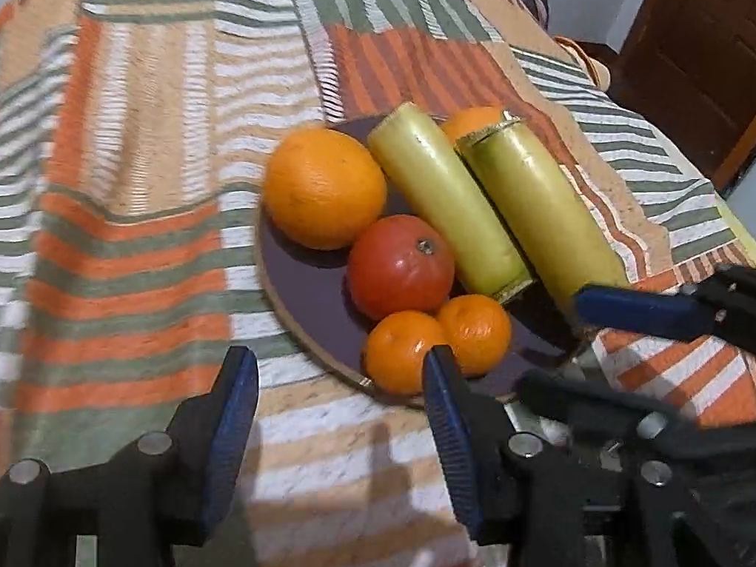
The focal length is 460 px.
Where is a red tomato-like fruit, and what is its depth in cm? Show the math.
Pixel: (400, 267)
Edge pixels: (347, 274), (453, 257)
Size in the image = √((453 − 347)² + (274 − 257)²) = 107 px
True size ≈ 4.8 cm
Distance from the camera = focal length × true size ÷ size in the image = 460 × 4.8 ÷ 107 = 20.6 cm
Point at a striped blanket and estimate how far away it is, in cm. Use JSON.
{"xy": [64, 280], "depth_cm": 19.6}
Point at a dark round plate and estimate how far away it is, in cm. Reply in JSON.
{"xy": [302, 280], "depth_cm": 22.0}
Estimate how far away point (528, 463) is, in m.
0.070
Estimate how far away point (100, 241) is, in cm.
22.5
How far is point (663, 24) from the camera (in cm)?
152.6
